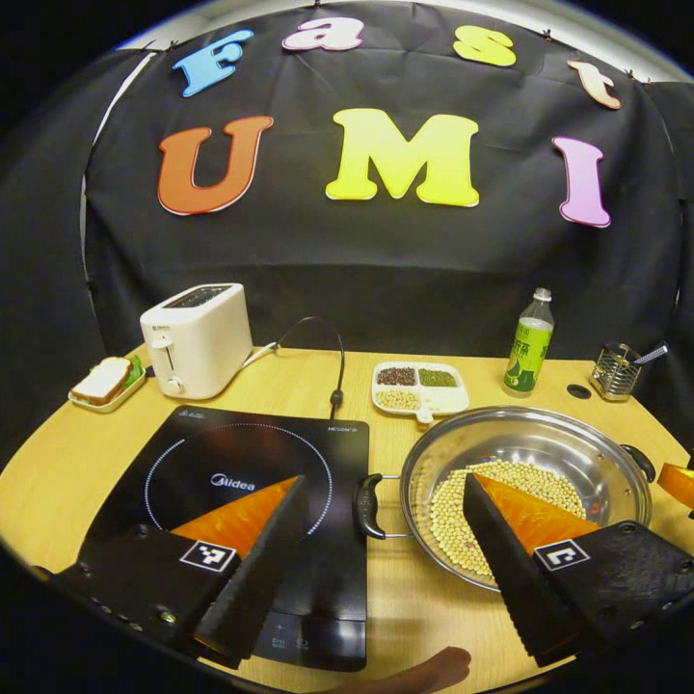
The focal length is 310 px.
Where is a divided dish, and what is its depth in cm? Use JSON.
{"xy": [419, 384], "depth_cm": 50.1}
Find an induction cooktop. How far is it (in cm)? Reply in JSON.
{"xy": [232, 473], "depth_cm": 24.9}
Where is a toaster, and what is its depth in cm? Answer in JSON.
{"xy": [195, 338], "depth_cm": 38.2}
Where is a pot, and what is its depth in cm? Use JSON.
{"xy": [526, 482], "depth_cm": 29.6}
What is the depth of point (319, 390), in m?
0.492
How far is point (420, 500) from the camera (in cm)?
25.3
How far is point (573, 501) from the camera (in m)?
0.263
